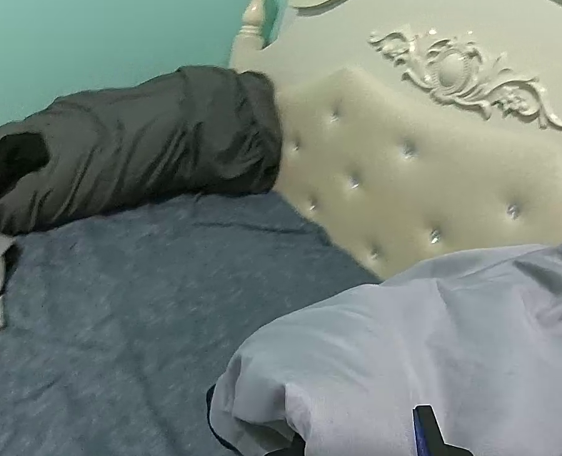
- How far away does the blue bed sheet located at 82,357 sit from the point where this was shot?
A: 25 cm B: 47 cm C: 7 cm D: 13 cm
- B
- Distance to point 404,234 exceeds distance to point 52,445 by how much?
A: 25 cm B: 12 cm C: 3 cm D: 6 cm
- A
- how about point 322,140, is it farther than 200 cm from the camera
A: Yes B: No
- B
- From the camera's point of view, is point 343,37 or the pale lavender-grey garment located at 458,338 farther away?
A: point 343,37 B: the pale lavender-grey garment located at 458,338
- A
- Less than 50 cm from the camera: is that where point 299,56 is?
A: No B: Yes
- A
- What distance is point 342,153 from the camera at?
A: 26 cm B: 16 cm C: 70 cm D: 43 cm
- C
- How far off is point 82,130 from whoever took this picture?
A: 74 cm B: 155 cm
- A
- Measure the blue bed sheet located at 82,357 to the pale lavender-grey garment located at 458,338, straight line.
A: 16 cm B: 49 cm C: 86 cm D: 28 cm
- B
